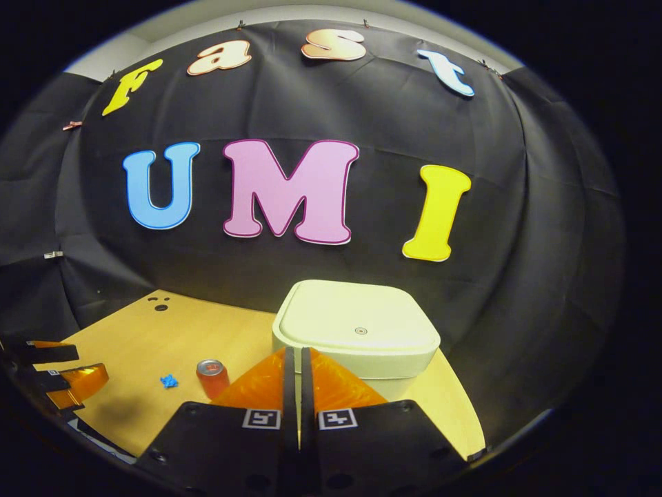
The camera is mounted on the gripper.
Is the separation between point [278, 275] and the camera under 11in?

nope

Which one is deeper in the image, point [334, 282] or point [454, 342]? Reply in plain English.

Measured from the camera, the farther of point [454, 342] and point [334, 282] is point [454, 342].

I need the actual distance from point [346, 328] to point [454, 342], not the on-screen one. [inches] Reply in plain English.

distance from point [346, 328] to point [454, 342] is roughly 30.4in

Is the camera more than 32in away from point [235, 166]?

nope

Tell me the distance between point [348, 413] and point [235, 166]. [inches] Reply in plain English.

Taking depth into account, point [348, 413] and point [235, 166] are 23.7in apart.

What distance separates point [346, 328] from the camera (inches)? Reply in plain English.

The depth of point [346, 328] is 8.9in.

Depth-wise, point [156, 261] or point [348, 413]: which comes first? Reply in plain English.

In the depth comparison of point [156, 261] and point [348, 413], the closer one is point [348, 413].

